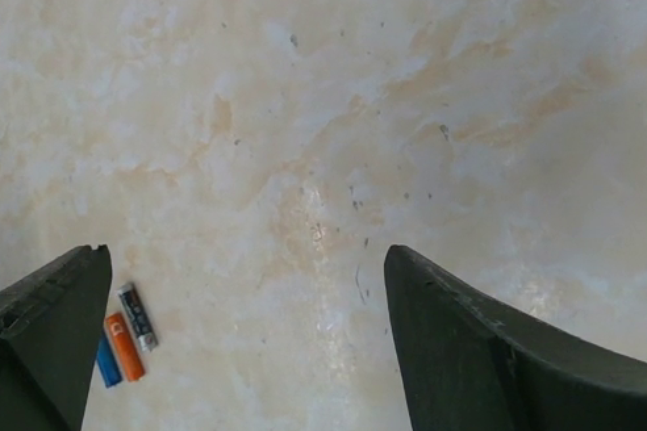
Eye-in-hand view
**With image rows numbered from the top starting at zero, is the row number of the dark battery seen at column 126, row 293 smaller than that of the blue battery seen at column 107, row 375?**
Yes.

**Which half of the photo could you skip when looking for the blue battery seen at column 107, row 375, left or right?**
Right.

